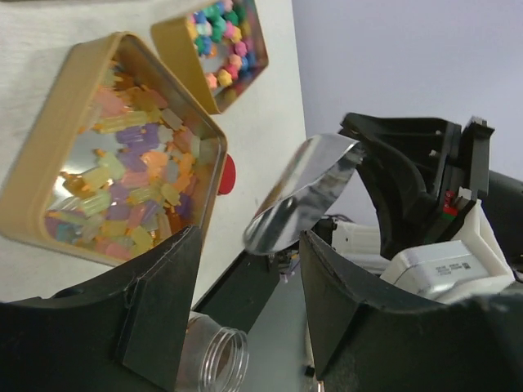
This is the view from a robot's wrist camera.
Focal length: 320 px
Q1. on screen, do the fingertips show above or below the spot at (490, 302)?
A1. above

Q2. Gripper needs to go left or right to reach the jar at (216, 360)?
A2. left

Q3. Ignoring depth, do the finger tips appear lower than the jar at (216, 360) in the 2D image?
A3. no

